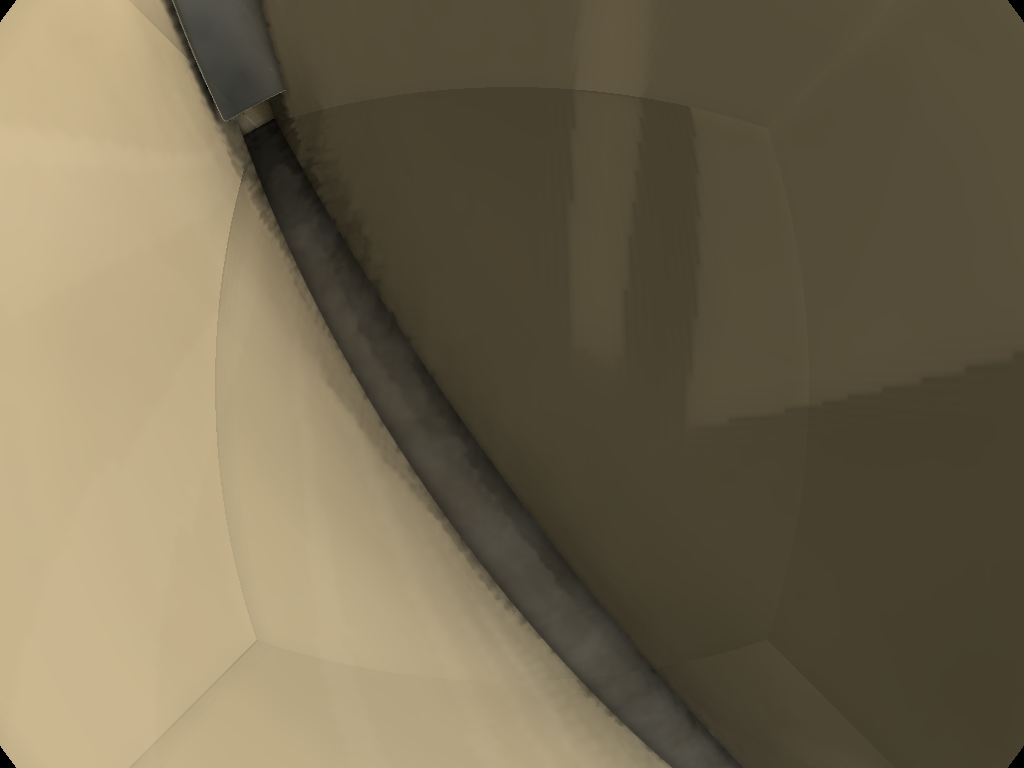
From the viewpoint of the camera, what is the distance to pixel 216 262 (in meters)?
0.169

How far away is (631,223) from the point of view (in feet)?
0.297

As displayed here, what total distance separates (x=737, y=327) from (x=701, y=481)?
7.4cm

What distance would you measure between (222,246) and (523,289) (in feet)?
0.699

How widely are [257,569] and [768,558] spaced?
169mm

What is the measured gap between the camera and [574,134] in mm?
85

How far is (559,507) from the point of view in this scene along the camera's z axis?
397 millimetres

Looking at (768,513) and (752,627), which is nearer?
(768,513)

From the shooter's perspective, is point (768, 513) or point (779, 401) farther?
point (768, 513)

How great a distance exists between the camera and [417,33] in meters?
0.102

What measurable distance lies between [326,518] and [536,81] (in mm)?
177

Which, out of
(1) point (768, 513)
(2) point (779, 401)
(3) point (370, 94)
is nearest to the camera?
(2) point (779, 401)

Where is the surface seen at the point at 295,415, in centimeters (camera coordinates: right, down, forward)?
(-12.2, 1.8, 18.9)

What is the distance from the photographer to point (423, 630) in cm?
15.1

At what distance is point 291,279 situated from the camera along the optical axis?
520 millimetres

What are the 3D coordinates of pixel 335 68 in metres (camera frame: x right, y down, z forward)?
(-0.133, -0.238, 0.193)

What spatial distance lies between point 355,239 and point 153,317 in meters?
0.601

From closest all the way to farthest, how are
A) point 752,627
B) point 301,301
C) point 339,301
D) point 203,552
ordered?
1. point 203,552
2. point 752,627
3. point 301,301
4. point 339,301

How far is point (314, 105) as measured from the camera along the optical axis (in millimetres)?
313

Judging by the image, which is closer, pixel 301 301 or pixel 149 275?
pixel 149 275

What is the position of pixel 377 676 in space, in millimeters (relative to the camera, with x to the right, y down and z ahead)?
(-41, 89, 86)

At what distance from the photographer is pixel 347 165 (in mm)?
335

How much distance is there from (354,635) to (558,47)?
176 millimetres
